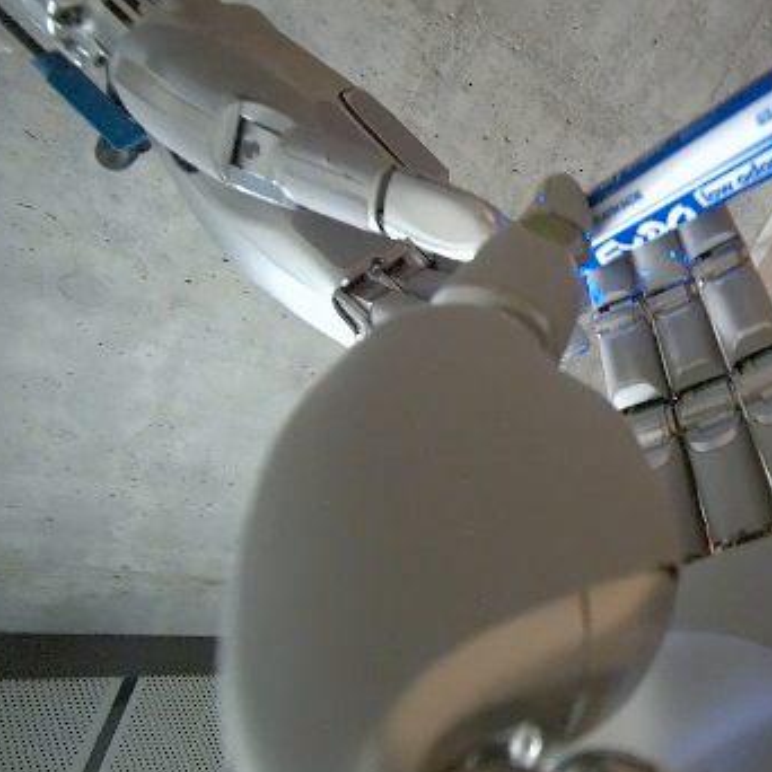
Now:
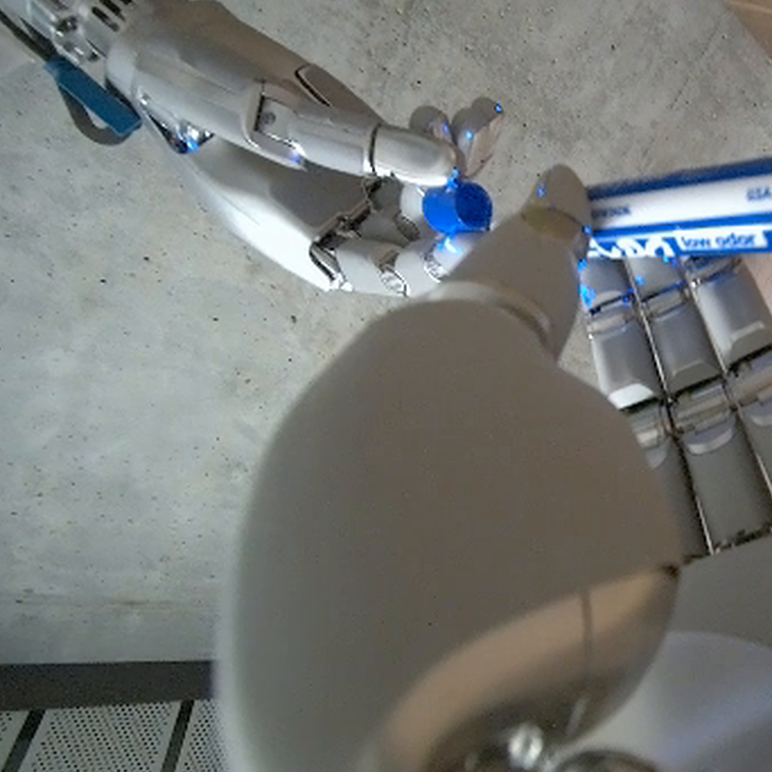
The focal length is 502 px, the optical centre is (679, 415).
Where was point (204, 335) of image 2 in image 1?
[274, 331]
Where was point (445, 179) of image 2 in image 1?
moved
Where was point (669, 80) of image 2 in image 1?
[709, 71]
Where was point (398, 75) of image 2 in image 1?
[450, 78]
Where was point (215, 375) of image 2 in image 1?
[284, 369]
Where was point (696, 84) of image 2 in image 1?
[736, 74]
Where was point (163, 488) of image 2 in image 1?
[238, 475]
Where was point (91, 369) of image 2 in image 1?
[177, 363]
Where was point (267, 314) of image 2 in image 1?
hidden
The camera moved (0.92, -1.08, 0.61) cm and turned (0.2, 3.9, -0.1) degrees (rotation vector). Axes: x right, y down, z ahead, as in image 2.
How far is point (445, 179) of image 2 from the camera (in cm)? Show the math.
In image 1: it moved, so can't triangulate
Depth ≈ 19.5 cm
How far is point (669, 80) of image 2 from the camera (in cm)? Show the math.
In image 1: (709, 71)
Lens distortion: small, but non-square pixels can throw off triangulation
Depth ≈ 76.3 cm
